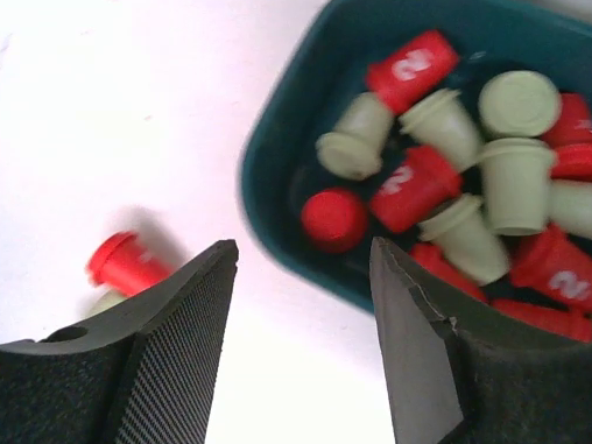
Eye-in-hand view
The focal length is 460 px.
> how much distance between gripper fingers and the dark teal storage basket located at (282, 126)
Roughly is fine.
Looks like 10 centimetres.
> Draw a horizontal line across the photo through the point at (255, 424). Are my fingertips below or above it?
In the photo, the fingertips are above the point at (255, 424).
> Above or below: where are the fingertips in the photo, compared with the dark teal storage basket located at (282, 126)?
In the photo, the fingertips are below the dark teal storage basket located at (282, 126).
